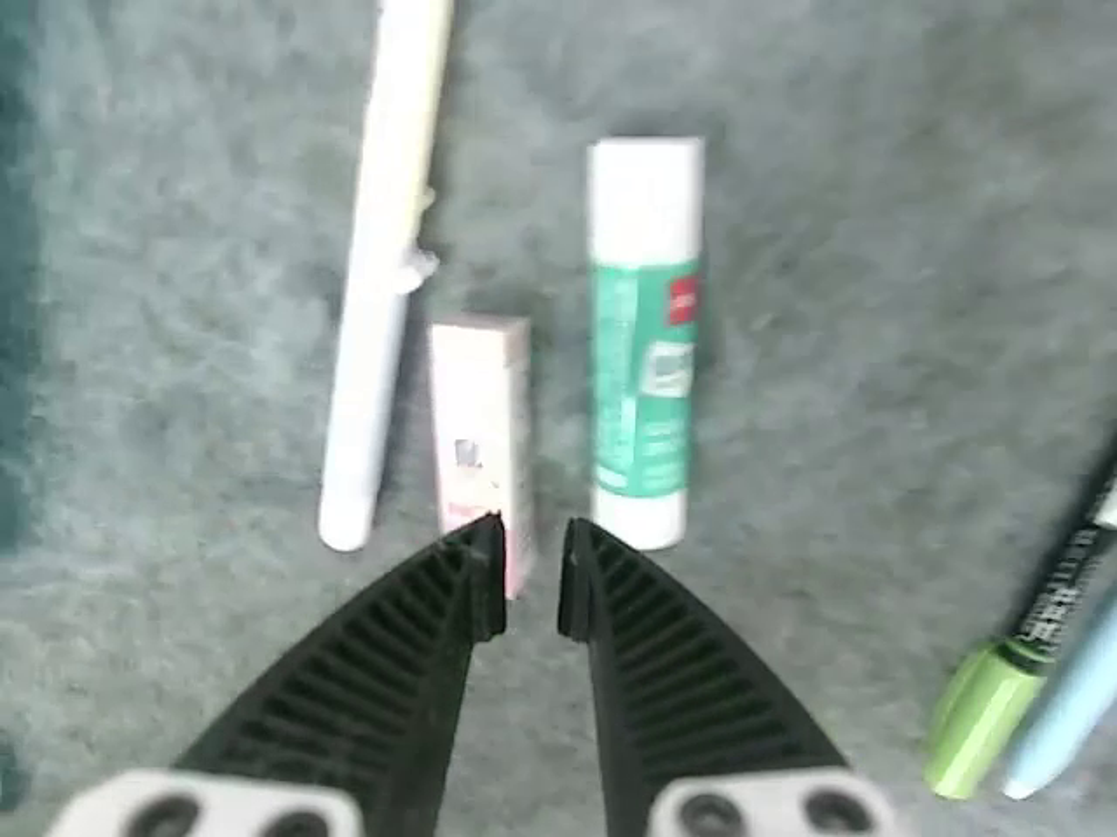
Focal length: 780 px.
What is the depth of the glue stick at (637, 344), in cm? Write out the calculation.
True size ≈ 2.0 cm
Opposite edges: (590, 344), (693, 344)
Size in pixels = 693 - 590 = 103 px
Depth = focal length * true size / size in pixels = 780 * 2.0 / 103 = 15.1 cm
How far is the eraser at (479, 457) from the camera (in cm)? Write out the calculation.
True size ≈ 2.1 cm
Opposite edges: (435, 458), (529, 456)
Size in pixels = sqrt((529 - 435)^2 + (458 - 456)^2) = 94 px
Depth = focal length * true size / size in pixels = 780 * 2.1 / 94 = 17.4 cm
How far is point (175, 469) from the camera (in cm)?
18.1
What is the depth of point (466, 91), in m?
0.154
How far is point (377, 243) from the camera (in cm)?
15.2
